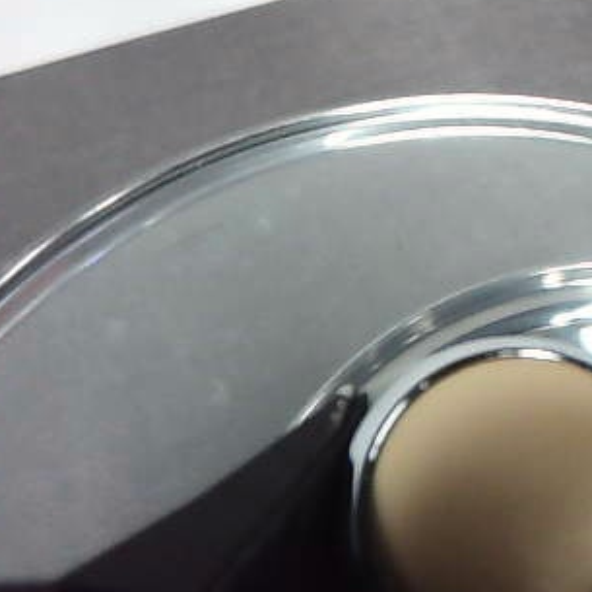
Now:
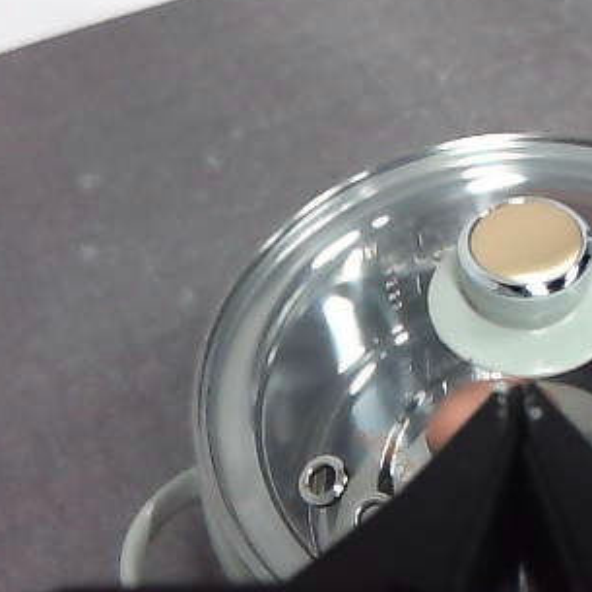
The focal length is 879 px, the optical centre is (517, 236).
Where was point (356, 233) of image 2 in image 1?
hidden
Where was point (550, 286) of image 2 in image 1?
out of view
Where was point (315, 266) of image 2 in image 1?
hidden
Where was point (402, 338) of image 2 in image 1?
hidden
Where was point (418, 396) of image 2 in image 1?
out of view
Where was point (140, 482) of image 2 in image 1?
out of view
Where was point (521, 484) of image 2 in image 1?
on the gripper
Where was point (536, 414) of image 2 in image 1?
on the gripper
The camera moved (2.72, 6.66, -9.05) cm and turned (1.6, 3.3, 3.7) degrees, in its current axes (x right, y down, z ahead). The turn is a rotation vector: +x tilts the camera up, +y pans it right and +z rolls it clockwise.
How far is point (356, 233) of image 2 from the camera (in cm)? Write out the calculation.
In image 1: hidden, so can't triangulate
Depth ~ 38.3 cm
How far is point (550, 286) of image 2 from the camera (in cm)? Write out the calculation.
In image 1: out of view, so can't triangulate
Depth ~ 29.2 cm
